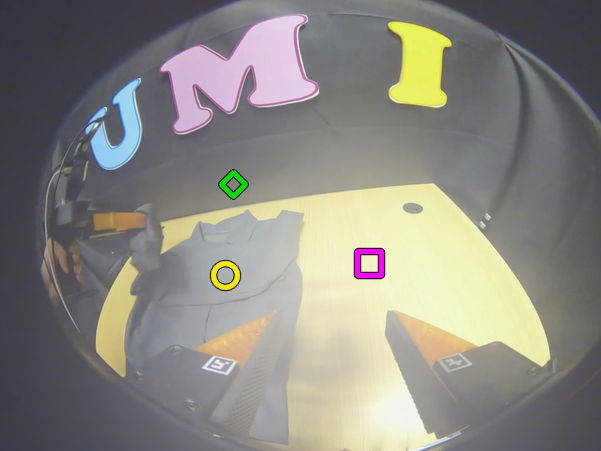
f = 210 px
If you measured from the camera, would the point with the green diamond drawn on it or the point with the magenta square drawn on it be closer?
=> the point with the magenta square drawn on it
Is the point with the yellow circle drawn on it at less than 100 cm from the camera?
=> yes
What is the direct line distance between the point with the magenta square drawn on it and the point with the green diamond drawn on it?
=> about 45 cm
